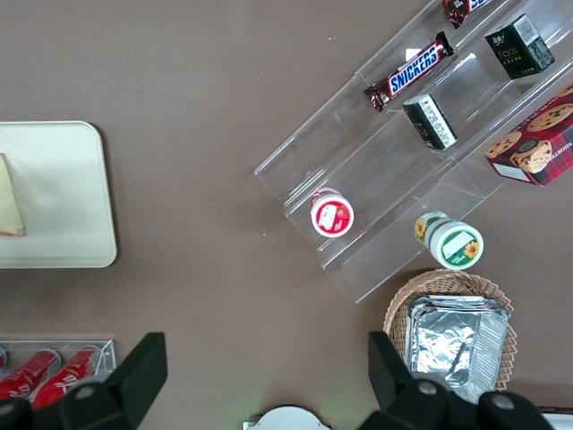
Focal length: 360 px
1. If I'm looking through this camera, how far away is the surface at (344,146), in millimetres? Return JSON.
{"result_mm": 592}
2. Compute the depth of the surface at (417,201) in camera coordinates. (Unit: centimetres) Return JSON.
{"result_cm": 58.3}
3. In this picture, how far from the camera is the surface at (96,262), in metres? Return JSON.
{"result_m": 0.650}
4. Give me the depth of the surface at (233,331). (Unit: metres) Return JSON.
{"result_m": 0.684}
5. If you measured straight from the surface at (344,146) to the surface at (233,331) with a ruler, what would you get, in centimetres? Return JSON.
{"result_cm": 40.5}
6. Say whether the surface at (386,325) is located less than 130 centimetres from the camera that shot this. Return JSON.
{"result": true}
